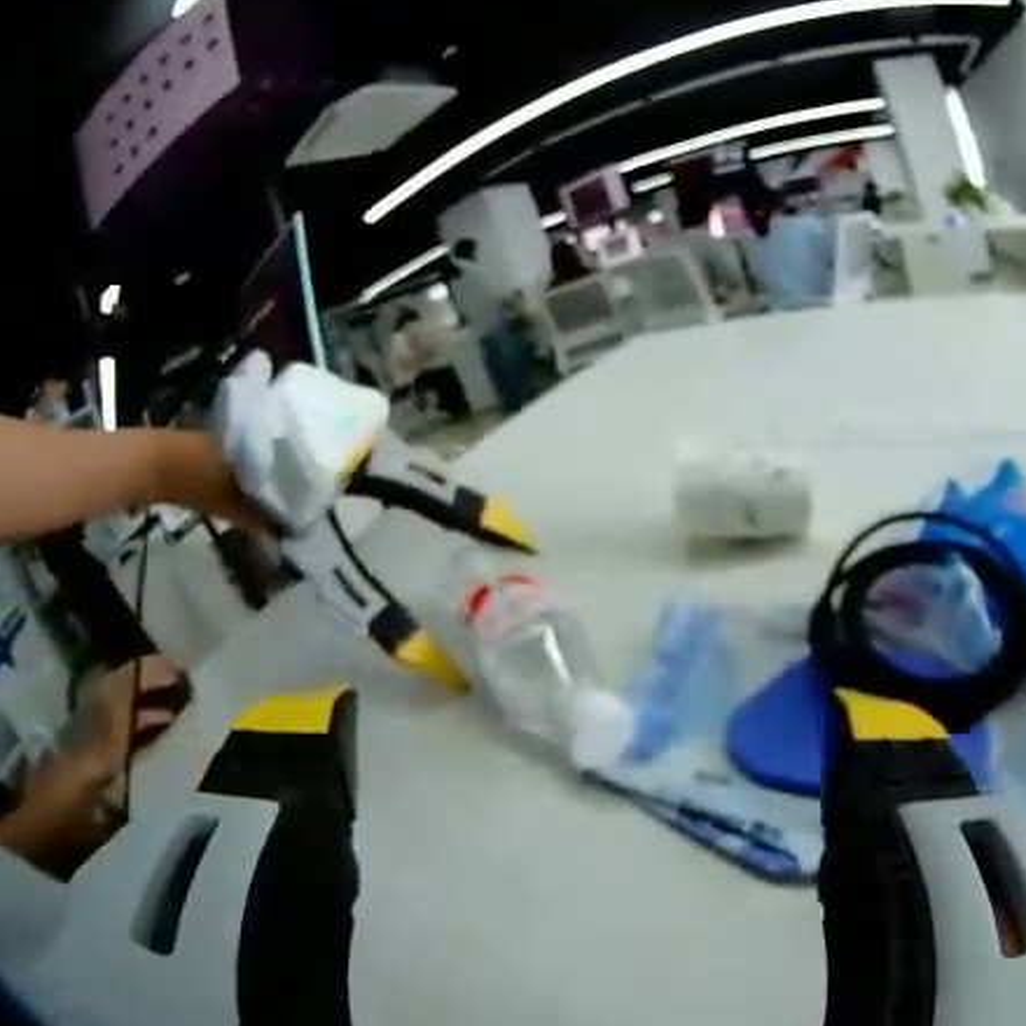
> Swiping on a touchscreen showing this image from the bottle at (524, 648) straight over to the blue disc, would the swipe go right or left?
right
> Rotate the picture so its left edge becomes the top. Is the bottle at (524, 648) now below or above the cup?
above
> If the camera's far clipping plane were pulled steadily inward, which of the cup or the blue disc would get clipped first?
the cup
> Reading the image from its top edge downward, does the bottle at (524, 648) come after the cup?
yes
